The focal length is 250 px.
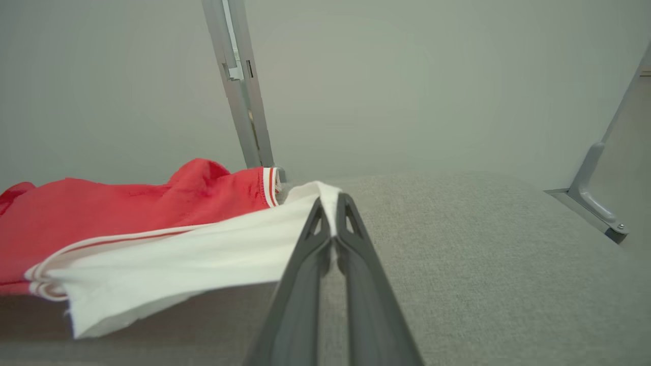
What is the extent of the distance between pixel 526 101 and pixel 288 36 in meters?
0.61

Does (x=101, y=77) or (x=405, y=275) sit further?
(x=101, y=77)

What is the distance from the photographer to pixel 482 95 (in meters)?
0.61

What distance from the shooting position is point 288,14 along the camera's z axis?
503 millimetres

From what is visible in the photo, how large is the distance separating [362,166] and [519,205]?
16.63 inches

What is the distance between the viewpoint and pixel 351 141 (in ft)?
2.15

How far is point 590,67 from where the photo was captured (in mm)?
587

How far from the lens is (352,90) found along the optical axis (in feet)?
1.93

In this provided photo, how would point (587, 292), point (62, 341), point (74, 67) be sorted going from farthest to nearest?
point (74, 67), point (587, 292), point (62, 341)

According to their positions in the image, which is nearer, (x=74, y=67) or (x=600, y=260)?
(x=600, y=260)

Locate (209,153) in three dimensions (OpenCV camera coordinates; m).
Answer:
(-0.299, -0.074, 0.647)

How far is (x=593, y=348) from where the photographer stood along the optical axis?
0.16m

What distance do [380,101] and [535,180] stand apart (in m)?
0.58

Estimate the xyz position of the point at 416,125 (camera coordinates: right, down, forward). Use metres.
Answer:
(0.234, -0.146, 0.643)

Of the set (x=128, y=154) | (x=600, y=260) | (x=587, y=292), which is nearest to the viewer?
(x=587, y=292)

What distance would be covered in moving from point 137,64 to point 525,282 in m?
0.74

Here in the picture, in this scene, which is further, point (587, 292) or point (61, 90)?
point (61, 90)

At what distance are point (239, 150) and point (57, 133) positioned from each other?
1.476 feet

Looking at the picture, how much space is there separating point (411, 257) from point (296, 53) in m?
0.49

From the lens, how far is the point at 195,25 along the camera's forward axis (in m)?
0.50

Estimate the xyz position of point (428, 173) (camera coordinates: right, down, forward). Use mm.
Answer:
(157, -14, 381)

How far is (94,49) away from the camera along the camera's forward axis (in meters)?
0.51

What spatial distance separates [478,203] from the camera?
1.011ft
